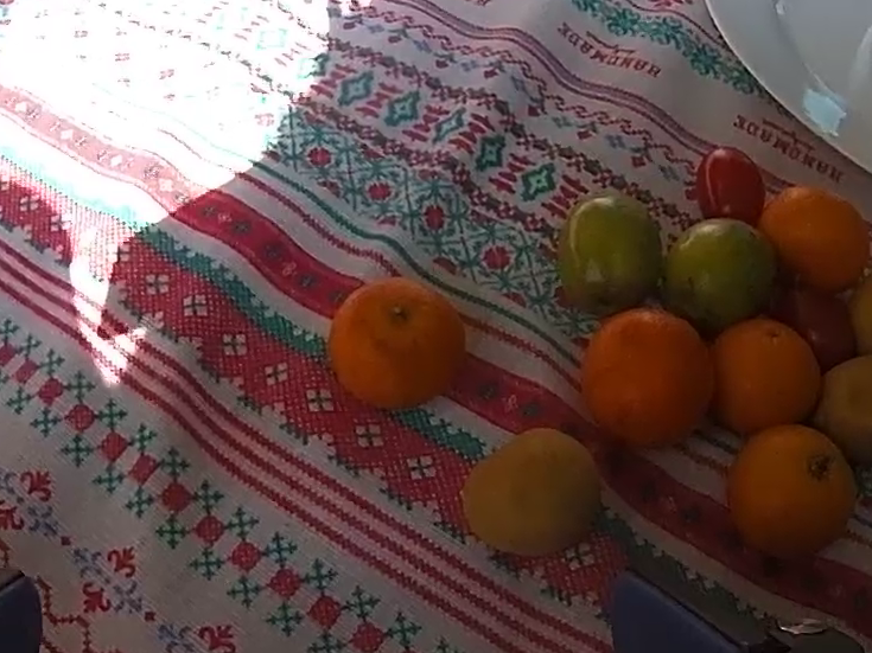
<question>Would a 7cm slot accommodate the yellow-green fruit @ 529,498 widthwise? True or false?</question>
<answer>true</answer>
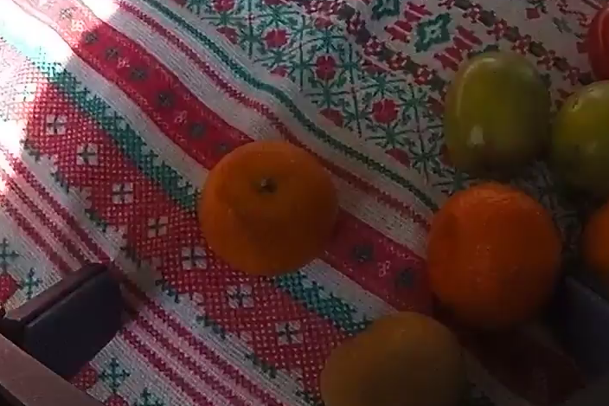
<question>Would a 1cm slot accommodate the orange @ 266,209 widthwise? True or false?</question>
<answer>false</answer>
